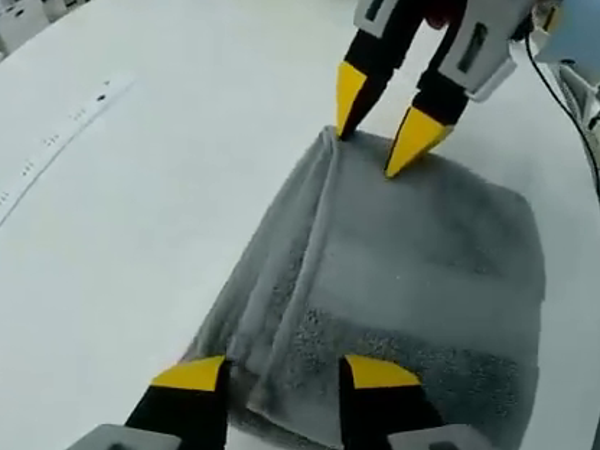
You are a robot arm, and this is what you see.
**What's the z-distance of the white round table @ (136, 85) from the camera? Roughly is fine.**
approx. 28 centimeters

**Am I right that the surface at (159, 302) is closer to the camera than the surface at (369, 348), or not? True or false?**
false

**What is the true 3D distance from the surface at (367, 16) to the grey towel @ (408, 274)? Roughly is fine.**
approx. 14 centimeters

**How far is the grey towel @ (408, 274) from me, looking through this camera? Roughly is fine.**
approx. 15 centimeters

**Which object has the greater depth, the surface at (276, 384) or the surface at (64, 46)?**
the surface at (64, 46)

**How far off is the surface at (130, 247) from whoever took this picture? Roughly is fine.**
approx. 19 centimeters

